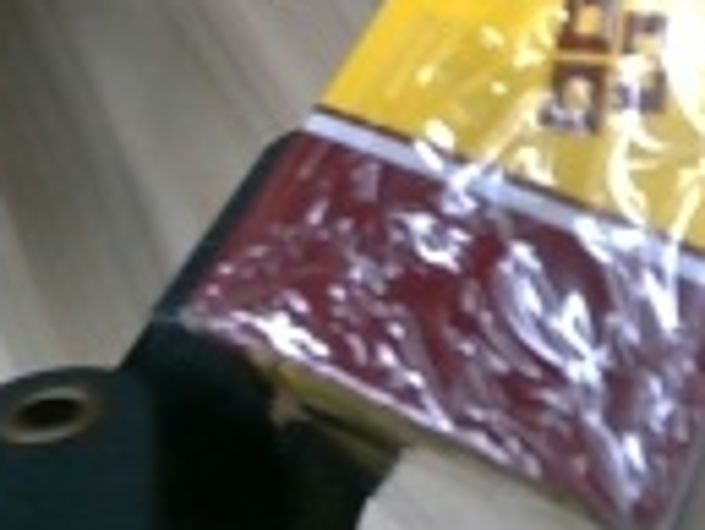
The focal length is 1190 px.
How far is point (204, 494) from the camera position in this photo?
0.251 feet

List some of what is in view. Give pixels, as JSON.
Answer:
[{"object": "box", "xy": [680, 2]}]

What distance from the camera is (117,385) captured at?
0.238ft

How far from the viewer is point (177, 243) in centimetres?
20.6

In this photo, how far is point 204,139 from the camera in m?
0.213

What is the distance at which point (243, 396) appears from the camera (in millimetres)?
73

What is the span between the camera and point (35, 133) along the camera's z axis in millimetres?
224

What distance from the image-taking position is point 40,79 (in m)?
0.230
